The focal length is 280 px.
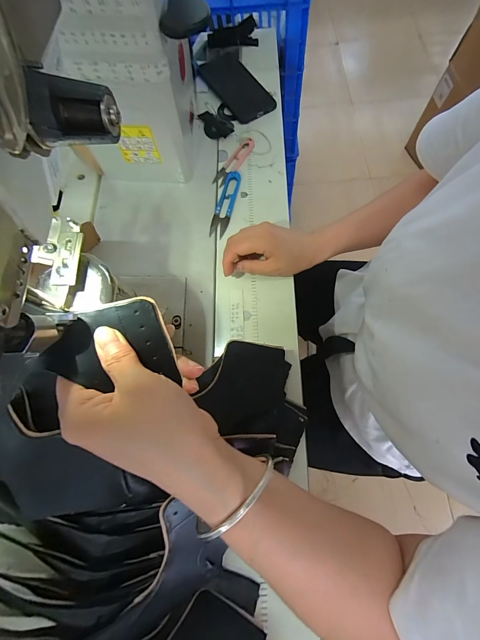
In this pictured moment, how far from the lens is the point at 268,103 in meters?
0.461

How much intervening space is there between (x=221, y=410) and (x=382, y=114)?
183.2 centimetres

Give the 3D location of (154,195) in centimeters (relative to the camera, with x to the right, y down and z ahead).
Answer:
(-13.1, -19.9, 44.0)

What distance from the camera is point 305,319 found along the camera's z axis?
2.088 ft

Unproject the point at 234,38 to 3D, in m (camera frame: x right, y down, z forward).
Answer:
(-0.009, -0.547, 0.500)

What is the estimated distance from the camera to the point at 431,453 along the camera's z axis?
220 millimetres

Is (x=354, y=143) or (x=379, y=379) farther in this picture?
(x=354, y=143)

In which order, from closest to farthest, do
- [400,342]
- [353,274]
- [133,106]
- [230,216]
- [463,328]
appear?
[463,328]
[400,342]
[133,106]
[230,216]
[353,274]

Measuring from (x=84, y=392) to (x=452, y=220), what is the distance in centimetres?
30.4

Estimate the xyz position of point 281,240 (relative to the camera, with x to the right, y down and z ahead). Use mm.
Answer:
(54, -103, 346)

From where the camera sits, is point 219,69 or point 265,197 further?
point 219,69

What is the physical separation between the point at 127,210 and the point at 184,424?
363 millimetres

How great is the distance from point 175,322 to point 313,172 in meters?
1.645

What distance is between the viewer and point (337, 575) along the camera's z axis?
8.18 inches

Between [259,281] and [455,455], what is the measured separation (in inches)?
11.23

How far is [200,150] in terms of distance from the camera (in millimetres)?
453

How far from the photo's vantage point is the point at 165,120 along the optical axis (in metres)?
0.335

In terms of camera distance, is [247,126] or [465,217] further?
[247,126]

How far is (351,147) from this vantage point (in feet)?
5.051

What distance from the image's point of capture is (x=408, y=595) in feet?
0.653

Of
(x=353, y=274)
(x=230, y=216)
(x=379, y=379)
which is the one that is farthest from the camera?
(x=353, y=274)

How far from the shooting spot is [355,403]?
1.457 feet

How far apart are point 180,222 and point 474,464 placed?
0.425m
